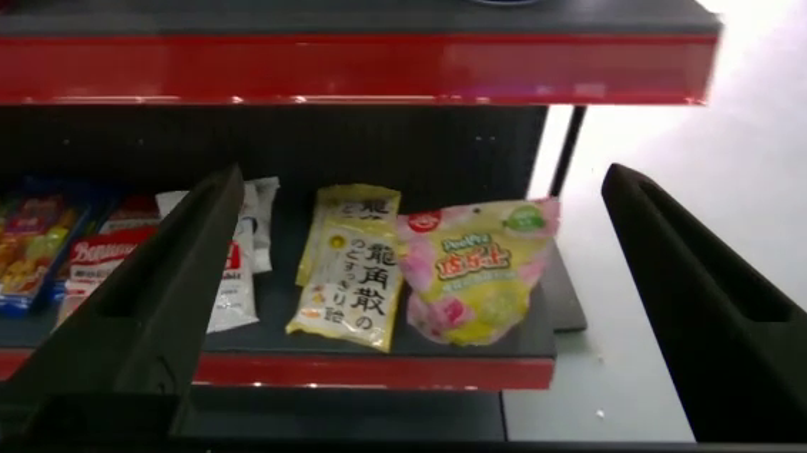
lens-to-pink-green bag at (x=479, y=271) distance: 520mm
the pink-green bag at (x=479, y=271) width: 155mm
